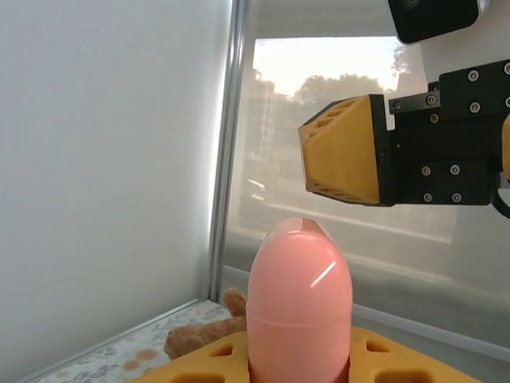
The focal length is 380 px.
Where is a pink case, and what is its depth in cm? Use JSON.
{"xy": [299, 331], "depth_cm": 6.7}
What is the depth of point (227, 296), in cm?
72.4
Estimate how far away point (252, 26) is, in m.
0.93
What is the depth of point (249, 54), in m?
0.94
